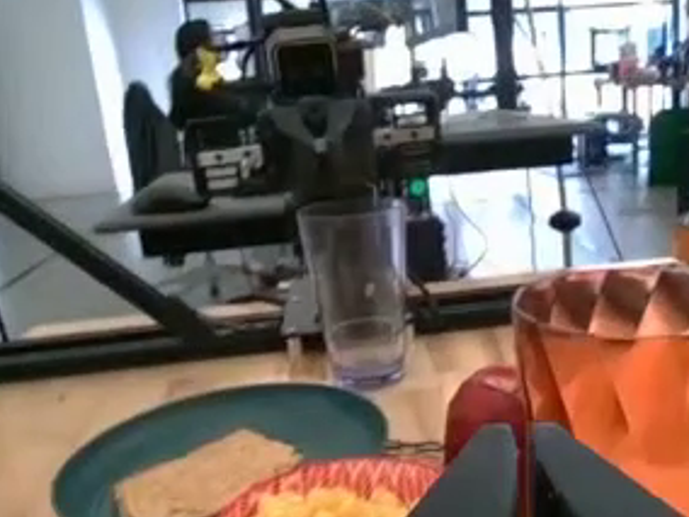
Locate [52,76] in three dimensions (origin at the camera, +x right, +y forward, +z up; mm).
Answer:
(-1896, 5599, 1188)

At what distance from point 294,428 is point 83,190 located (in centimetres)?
550.4

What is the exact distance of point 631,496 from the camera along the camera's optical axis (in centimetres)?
7.6

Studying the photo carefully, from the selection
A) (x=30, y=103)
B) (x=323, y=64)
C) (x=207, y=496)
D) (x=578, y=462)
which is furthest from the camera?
(x=30, y=103)

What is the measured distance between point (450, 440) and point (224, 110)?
1.111ft

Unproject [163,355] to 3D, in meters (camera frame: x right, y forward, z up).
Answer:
(-0.166, 0.761, -0.092)

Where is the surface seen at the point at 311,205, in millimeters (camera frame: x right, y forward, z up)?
(-24, 653, 42)

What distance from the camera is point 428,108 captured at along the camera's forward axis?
605mm

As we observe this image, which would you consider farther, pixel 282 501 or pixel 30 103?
pixel 30 103

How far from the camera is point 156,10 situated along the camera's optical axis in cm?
558.6

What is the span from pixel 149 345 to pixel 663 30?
16.976 feet

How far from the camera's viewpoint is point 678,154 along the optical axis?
4692 millimetres

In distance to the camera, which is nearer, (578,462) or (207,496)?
(578,462)

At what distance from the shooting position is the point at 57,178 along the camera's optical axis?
571.0 centimetres

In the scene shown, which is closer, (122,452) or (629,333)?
(629,333)

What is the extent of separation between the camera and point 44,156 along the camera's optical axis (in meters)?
5.69

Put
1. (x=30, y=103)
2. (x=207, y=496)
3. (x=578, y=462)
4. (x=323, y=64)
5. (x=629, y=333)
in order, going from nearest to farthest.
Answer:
(x=578, y=462) < (x=629, y=333) < (x=207, y=496) < (x=323, y=64) < (x=30, y=103)

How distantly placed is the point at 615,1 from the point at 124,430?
5256mm

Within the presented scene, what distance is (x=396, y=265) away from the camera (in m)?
0.63

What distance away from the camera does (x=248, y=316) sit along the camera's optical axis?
814 millimetres

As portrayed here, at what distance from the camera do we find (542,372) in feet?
0.90

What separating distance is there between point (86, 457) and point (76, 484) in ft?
0.07

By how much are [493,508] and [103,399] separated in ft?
2.17
